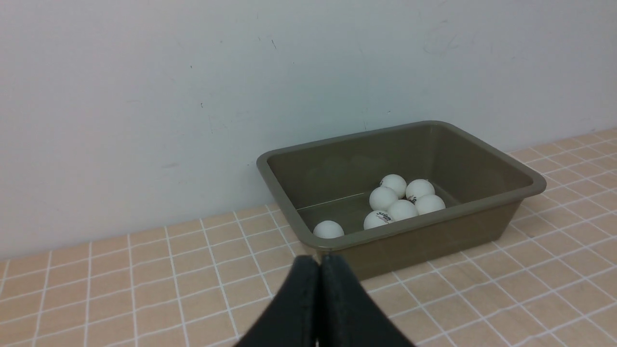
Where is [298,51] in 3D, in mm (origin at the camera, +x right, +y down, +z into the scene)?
(-15, -165, 565)

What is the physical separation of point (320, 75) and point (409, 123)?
0.550ft

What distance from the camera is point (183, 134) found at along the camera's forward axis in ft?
1.87

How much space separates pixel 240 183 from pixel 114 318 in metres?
0.24

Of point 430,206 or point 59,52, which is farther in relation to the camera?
point 430,206

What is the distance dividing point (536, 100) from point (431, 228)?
0.41 meters

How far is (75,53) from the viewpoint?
0.48 metres

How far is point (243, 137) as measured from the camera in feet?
1.98

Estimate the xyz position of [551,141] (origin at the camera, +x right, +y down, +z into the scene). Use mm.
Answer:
(449, -69, 815)

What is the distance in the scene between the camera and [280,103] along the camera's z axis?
1.948ft

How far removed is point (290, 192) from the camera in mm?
630

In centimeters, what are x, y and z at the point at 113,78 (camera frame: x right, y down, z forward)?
(-22.9, -11.7, 50.9)

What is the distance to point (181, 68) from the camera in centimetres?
52.8

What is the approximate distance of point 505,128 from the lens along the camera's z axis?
2.474 feet

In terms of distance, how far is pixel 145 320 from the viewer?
471 mm

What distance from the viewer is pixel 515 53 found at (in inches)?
26.70

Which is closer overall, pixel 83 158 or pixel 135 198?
pixel 83 158

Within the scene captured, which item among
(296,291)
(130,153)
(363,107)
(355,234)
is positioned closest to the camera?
(296,291)

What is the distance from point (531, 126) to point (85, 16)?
2.308ft

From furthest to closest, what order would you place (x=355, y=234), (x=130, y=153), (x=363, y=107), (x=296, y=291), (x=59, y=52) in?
(x=363, y=107), (x=130, y=153), (x=59, y=52), (x=355, y=234), (x=296, y=291)

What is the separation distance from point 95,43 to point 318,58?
0.27 meters

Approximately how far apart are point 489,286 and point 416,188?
0.17m
